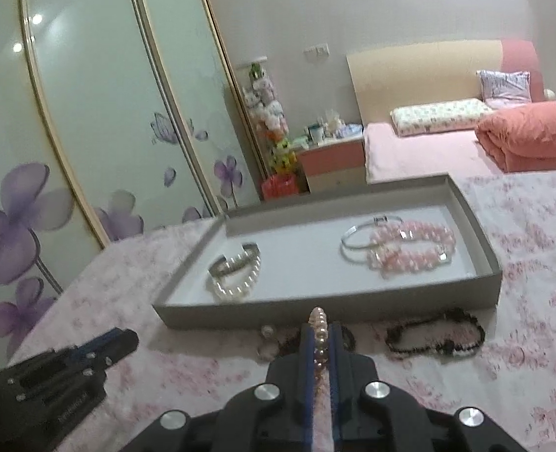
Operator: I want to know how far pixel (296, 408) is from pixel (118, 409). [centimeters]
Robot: ~25.5 cm
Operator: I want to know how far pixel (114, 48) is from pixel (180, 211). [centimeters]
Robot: ~95.6 cm
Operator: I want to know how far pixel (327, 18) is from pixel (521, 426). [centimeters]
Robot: ~239.6 cm
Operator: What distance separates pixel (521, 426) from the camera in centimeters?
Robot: ~10.2 cm
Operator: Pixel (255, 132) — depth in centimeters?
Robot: ~230.4 cm
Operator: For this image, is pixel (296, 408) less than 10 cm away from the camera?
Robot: Yes
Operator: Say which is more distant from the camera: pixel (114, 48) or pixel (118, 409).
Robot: Pixel (114, 48)
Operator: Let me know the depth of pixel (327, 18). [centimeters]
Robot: ~183.2 cm
